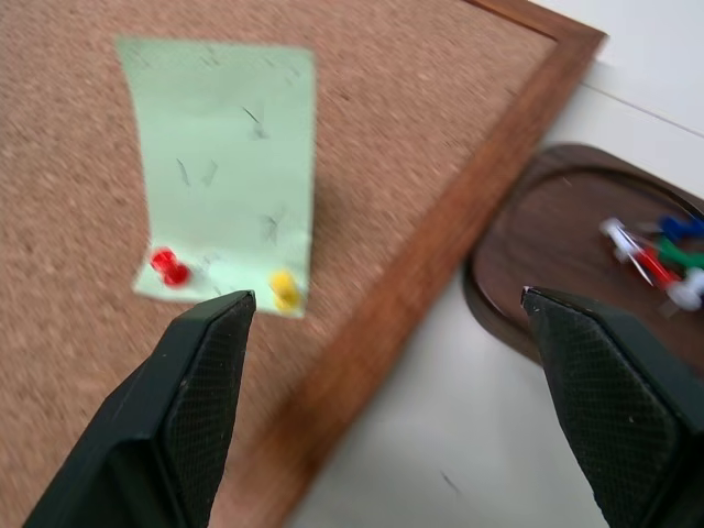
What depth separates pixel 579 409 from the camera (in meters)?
0.080

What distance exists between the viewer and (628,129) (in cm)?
19.7

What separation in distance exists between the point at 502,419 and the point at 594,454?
0.056 meters

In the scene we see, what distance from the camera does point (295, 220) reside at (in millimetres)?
129

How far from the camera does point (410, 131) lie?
16.6cm

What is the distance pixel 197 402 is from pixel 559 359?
7.0cm

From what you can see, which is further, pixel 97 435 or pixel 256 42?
pixel 256 42

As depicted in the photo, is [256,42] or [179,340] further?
[256,42]

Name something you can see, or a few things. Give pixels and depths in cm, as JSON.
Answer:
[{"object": "yellow pushpin", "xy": [285, 290], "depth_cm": 12.4}, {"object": "red pushpin", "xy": [168, 266], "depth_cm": 12.1}]

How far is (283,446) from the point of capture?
0.357 feet

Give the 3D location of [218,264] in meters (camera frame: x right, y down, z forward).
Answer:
(-0.040, 0.000, 0.133)

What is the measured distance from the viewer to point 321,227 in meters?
0.142

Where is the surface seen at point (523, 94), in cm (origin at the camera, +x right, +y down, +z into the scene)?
(7.3, -7.1, 17.8)

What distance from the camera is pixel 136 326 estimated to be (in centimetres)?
12.3

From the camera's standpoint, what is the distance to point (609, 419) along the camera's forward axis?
71mm

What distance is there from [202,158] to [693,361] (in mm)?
158

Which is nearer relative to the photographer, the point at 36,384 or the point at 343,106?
the point at 36,384

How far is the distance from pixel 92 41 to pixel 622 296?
8.93 inches
